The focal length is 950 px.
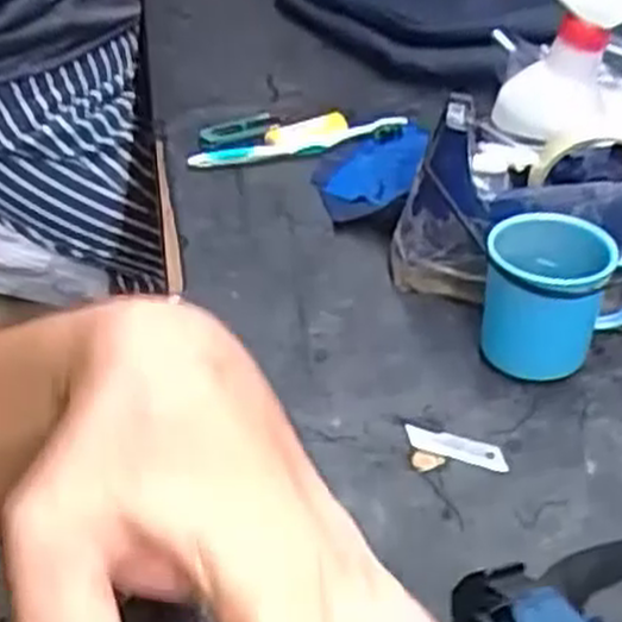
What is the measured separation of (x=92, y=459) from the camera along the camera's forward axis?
248 mm

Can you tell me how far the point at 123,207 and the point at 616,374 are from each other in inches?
21.20

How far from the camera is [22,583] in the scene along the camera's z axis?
0.775 feet

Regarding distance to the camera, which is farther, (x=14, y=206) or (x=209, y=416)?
(x=14, y=206)

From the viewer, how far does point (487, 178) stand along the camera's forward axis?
0.626 m

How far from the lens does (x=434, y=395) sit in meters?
0.584

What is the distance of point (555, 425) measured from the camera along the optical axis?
573 millimetres

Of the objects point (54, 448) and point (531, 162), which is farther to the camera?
point (531, 162)

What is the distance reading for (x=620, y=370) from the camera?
609mm

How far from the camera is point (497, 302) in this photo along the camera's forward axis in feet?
1.875

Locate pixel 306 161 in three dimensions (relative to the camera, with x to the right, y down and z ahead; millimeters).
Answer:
(-4, -116, 771)

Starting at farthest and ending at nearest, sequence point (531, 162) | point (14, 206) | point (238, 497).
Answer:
1. point (14, 206)
2. point (531, 162)
3. point (238, 497)

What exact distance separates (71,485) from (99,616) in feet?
0.113

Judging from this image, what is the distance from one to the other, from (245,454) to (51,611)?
6.4cm

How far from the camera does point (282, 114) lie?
84.3 cm

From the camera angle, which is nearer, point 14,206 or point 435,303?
point 435,303

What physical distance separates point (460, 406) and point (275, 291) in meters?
0.176

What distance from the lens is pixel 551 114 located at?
25.40 inches

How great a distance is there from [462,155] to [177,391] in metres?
0.392

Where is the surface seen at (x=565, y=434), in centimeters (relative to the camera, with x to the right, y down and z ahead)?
(15.4, 7.5, 56.7)

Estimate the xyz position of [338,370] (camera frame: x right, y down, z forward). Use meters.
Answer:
(0.017, 0.038, 0.597)

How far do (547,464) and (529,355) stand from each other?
0.071m

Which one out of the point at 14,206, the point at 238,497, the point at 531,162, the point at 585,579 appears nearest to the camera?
the point at 238,497
